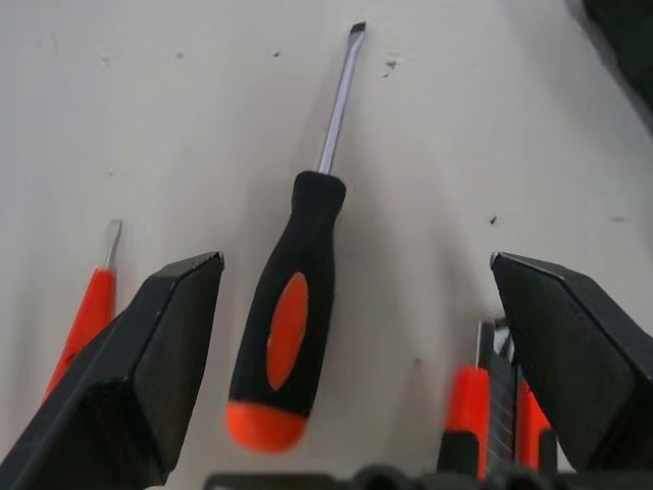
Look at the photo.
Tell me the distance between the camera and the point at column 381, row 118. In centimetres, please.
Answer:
15.7 cm.
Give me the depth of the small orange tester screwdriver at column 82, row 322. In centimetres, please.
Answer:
12.0 cm.
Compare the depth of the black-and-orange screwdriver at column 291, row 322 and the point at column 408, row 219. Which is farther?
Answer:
The point at column 408, row 219.
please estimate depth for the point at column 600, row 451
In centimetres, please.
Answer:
6.4 cm.
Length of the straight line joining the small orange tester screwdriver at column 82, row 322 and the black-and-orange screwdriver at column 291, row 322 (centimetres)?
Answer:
6.4 cm.
